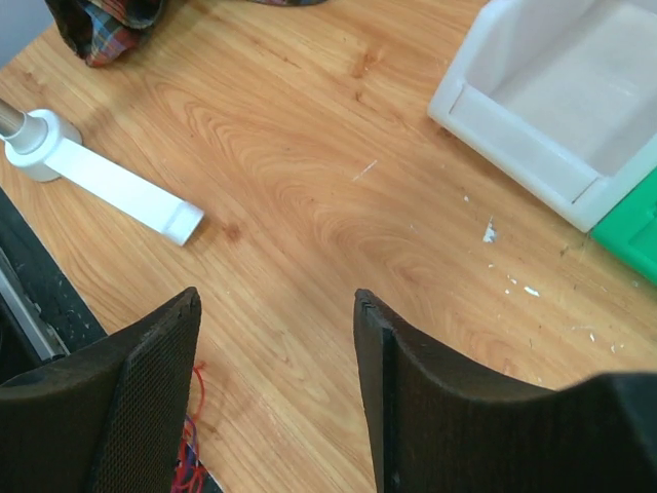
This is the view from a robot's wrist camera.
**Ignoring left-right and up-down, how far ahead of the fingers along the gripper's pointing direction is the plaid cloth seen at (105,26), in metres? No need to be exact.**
0.30 metres

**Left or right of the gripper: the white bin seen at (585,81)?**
Right

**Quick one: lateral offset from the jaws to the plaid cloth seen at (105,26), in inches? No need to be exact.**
6 inches left

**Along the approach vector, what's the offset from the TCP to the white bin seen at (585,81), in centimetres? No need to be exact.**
20 centimetres

